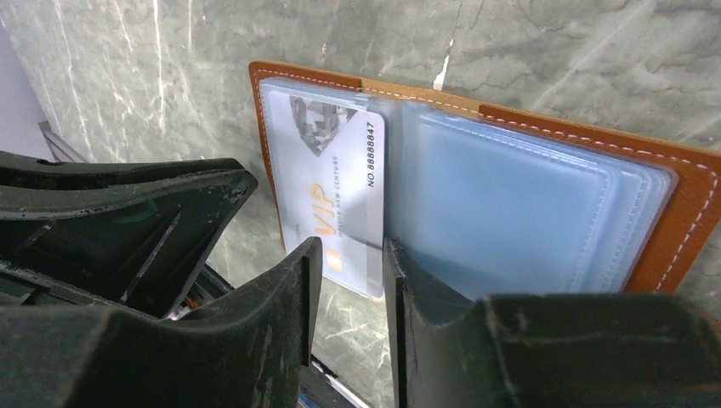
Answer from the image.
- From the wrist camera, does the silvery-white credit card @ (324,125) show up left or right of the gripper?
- left
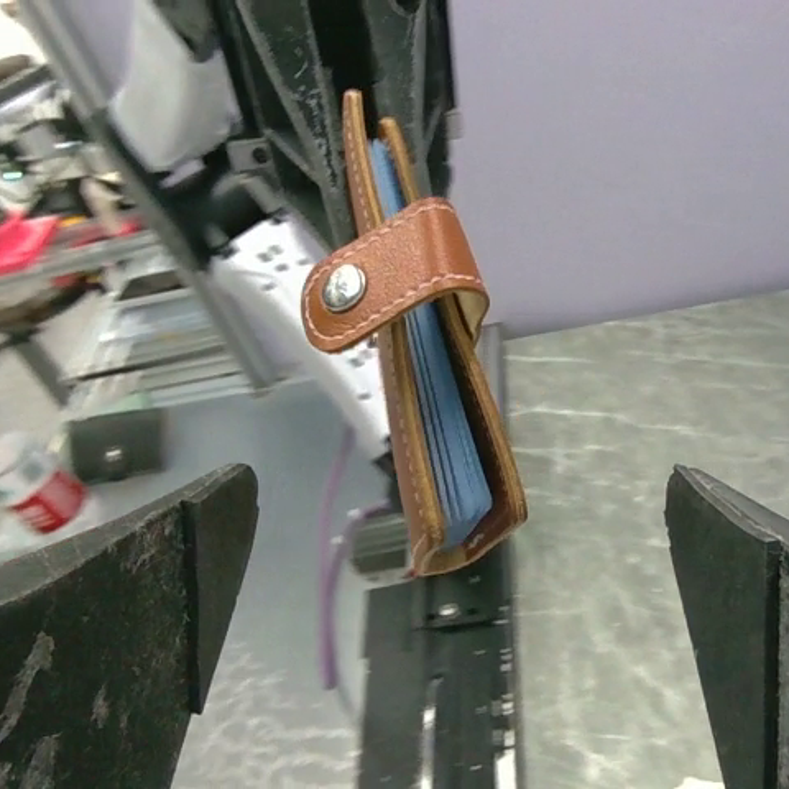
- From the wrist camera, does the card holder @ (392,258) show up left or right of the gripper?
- left
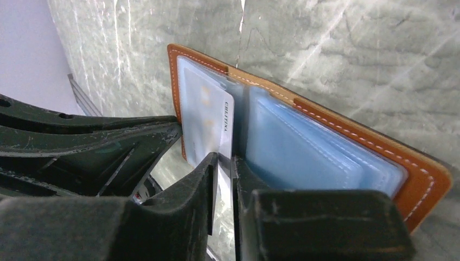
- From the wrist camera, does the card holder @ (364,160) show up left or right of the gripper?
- right
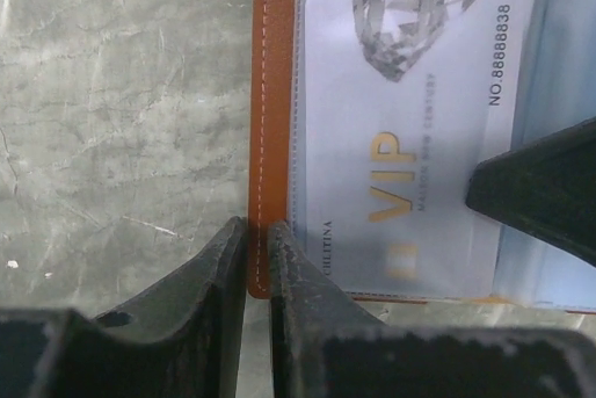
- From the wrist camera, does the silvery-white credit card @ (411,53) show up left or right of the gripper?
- right
